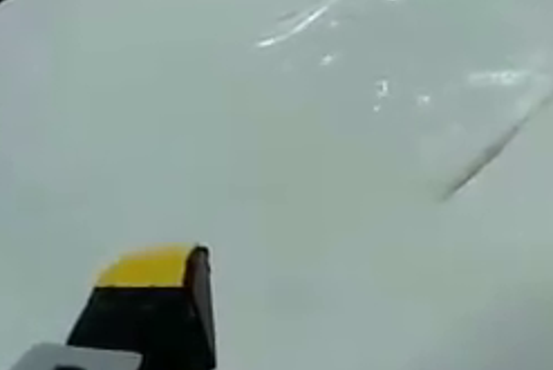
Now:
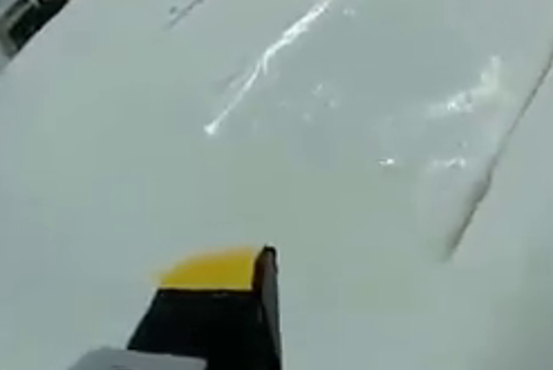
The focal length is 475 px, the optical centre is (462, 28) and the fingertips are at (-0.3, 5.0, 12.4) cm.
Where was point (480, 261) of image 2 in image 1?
[474, 217]
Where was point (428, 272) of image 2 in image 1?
[420, 213]
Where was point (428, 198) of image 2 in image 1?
[440, 151]
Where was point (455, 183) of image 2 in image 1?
[468, 145]
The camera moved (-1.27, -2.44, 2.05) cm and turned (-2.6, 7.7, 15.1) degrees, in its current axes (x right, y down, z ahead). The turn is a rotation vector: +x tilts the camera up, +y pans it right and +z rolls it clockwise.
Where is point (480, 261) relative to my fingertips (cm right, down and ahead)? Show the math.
Match in image 1: (474, 217)
Lens distortion: too large to triangulate
Depth by eye ~ 19.6 cm
Right of the camera ~ 0.8 cm
Down from the camera ~ 10.5 cm
From the fingertips = (right, down, depth) - fingertips = (0.8, 10.5, 19.6) - (-0.3, 5.0, 12.4) = (1.1, 5.5, 7.2) cm
Between the fingers? no
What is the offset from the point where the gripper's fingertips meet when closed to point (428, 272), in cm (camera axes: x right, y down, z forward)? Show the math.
Match in image 1: (420, 213)
Lens distortion: too large to triangulate
Depth by eye ~ 19.7 cm
Right of the camera ~ -1.6 cm
Down from the camera ~ 11.2 cm
From the fingertips = (right, down, depth) - fingertips = (-1.6, 11.2, 19.7) - (-0.3, 5.0, 12.4) = (-1.3, 6.2, 7.3) cm
Between the fingers? no
